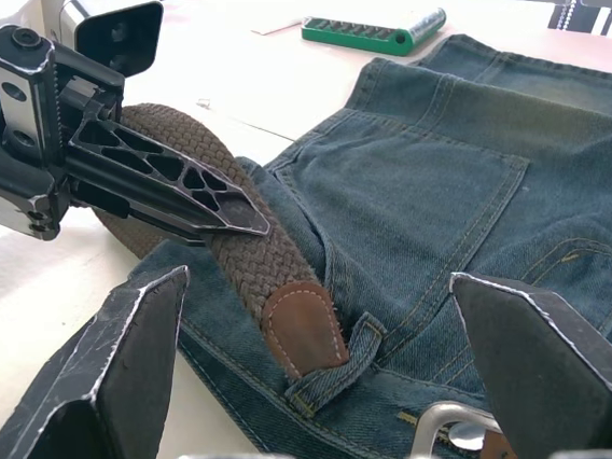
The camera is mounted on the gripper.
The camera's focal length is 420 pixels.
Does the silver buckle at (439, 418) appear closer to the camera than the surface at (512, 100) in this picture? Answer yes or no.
Yes

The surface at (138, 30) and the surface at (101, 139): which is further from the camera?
It would be the surface at (138, 30).

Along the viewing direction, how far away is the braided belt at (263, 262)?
Estimated at 15.6 centimeters.

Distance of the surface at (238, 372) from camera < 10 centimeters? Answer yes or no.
No

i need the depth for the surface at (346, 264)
Looks like 21.2 centimeters.

